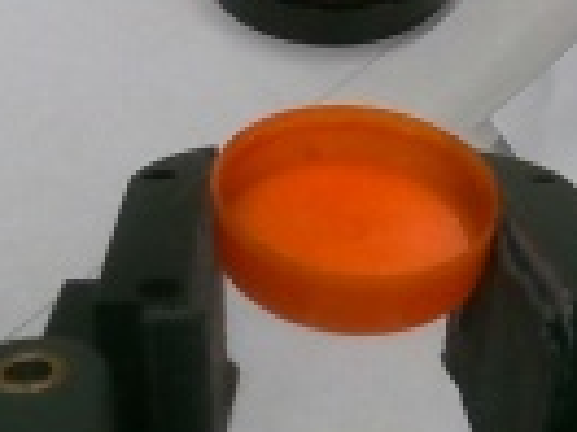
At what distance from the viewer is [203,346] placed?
0.076 m

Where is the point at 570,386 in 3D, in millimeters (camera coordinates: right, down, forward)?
(22, 13, 73)

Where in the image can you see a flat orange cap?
(356, 211)

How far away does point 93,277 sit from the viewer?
19.6cm

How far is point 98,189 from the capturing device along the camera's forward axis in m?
0.213

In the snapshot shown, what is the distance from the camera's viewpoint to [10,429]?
64 mm

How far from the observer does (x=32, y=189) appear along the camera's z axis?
0.697 feet

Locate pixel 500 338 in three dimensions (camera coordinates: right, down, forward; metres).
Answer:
(0.019, 0.011, 0.087)

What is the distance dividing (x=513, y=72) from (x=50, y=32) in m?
0.117

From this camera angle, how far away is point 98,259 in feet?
0.655

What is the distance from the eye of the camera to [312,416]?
177 millimetres

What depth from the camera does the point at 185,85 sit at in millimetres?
236

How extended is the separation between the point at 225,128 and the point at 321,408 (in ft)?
0.253
